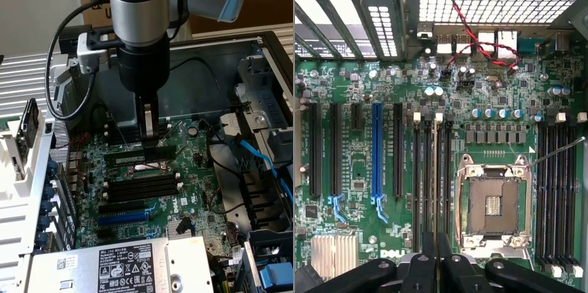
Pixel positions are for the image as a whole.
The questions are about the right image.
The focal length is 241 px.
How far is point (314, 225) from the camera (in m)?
0.242
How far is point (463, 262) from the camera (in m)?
0.097
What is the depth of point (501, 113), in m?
0.234
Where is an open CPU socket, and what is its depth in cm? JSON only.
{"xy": [494, 204], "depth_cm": 24.3}
